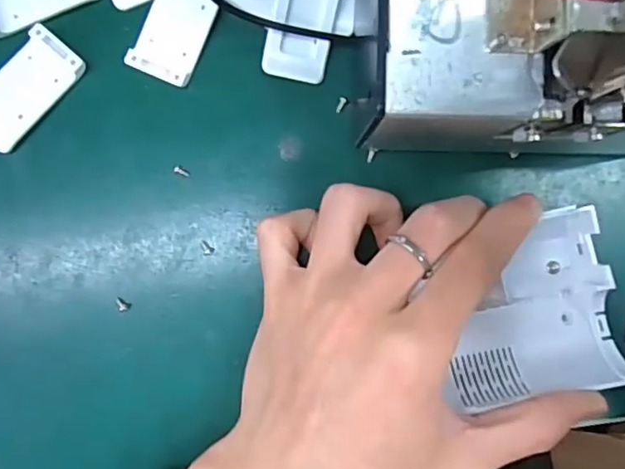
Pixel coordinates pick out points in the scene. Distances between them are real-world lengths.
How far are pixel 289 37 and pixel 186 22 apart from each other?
4.7cm

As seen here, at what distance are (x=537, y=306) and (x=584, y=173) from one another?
0.063 meters

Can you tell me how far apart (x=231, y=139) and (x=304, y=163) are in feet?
0.113

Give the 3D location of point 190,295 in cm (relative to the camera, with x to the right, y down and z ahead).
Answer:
(-5.4, 2.7, 24.9)

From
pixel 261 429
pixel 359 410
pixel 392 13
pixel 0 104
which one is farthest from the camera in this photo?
pixel 0 104

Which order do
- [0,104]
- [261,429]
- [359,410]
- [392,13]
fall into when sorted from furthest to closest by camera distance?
[0,104] > [261,429] > [359,410] > [392,13]

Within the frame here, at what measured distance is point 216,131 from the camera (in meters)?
0.250

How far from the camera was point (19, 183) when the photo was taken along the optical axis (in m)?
0.246

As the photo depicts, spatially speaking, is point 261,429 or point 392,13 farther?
point 261,429

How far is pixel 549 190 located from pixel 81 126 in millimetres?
211

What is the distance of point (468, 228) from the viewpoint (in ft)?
0.699

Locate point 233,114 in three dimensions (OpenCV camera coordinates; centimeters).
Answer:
(-3.6, -5.4, 24.9)

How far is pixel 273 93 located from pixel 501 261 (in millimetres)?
118

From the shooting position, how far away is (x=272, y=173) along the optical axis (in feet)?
0.824

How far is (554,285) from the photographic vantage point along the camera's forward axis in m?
0.242

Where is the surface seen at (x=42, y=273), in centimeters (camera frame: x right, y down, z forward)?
(-12.0, 1.7, 24.7)

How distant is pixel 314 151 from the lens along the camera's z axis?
251 mm

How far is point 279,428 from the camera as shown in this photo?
20.9 centimetres

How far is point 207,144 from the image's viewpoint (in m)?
0.249

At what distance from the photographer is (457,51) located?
17.3 cm

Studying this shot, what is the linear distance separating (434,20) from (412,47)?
11 millimetres

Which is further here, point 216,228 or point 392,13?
point 216,228
